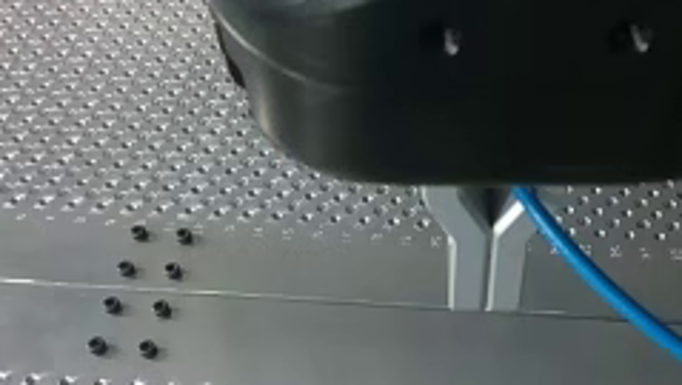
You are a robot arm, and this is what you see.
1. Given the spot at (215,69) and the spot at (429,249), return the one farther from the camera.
the spot at (215,69)
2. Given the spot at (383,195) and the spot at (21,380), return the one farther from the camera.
the spot at (383,195)
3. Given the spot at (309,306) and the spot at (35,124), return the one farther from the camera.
the spot at (35,124)
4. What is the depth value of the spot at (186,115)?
about 26.5 inches
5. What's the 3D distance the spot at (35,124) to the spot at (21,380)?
about 9.0 inches
